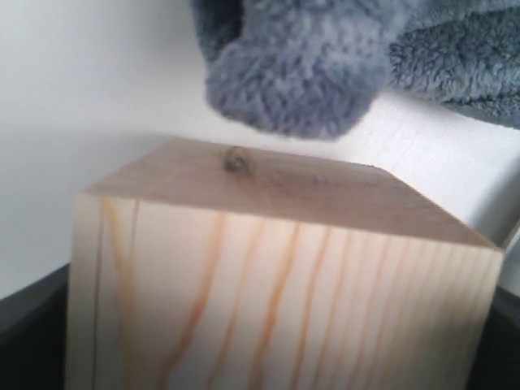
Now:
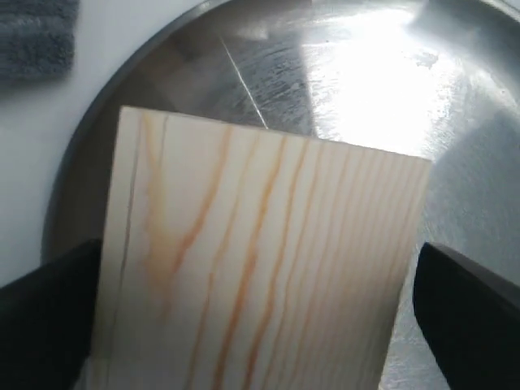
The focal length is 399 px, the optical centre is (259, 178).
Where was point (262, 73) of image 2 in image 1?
out of view
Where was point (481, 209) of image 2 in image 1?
out of view
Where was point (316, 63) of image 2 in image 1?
out of view
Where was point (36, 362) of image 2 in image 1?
on the gripper
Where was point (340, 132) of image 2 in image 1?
out of view
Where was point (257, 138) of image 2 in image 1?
moved
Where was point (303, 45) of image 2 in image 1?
out of view
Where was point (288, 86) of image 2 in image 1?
out of view
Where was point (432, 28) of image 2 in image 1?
out of view
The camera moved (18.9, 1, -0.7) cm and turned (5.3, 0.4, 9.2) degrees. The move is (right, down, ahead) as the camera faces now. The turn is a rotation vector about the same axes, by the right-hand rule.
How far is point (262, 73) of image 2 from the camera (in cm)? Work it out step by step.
In image 1: out of view, so can't triangulate
Depth: about 17.2 cm
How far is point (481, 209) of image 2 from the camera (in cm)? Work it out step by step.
In image 1: out of view, so can't triangulate
Depth: about 18.8 cm
